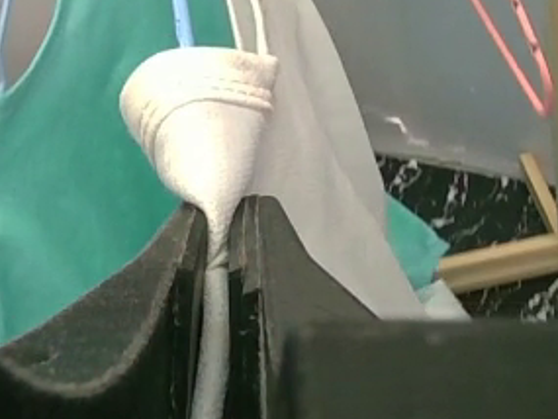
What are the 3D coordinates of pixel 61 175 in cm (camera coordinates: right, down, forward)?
(-12.7, -2.0, 45.0)

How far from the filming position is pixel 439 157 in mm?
863

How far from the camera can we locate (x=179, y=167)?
5.58 inches

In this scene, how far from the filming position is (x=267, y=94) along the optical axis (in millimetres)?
157

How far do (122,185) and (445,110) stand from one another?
1.433 feet

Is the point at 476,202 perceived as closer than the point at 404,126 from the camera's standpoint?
Yes

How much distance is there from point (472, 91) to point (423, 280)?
21.5 cm

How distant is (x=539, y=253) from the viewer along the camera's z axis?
697 millimetres

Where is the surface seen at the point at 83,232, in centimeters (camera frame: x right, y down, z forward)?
(-11.7, 1.3, 46.5)

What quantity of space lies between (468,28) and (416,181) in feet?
0.612

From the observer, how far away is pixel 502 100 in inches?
30.55

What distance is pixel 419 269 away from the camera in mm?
713

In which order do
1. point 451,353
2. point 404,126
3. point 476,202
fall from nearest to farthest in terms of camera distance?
point 451,353
point 476,202
point 404,126

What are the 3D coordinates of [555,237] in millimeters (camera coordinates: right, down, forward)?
(245, 24, 692)

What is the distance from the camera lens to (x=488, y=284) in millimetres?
723

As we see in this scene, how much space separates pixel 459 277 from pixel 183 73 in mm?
603

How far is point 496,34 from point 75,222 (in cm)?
44.4

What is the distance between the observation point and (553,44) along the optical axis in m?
0.531

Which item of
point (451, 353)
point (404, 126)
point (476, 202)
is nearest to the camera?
point (451, 353)

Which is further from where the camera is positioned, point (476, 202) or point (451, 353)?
point (476, 202)

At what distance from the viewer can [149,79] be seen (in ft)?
0.500

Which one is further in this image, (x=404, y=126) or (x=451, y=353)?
(x=404, y=126)

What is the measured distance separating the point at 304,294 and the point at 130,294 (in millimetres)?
22
